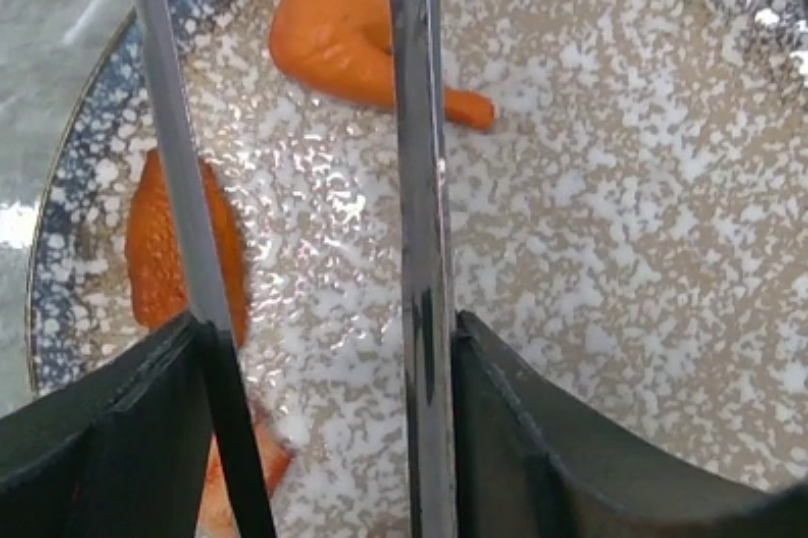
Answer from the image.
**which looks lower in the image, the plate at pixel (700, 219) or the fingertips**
The fingertips are lower in the image.

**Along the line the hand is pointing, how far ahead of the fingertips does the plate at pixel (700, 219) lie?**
Around 8.2 cm forward.

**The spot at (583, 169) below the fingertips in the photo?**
No.

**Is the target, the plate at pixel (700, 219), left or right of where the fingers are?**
Right, no doubt.

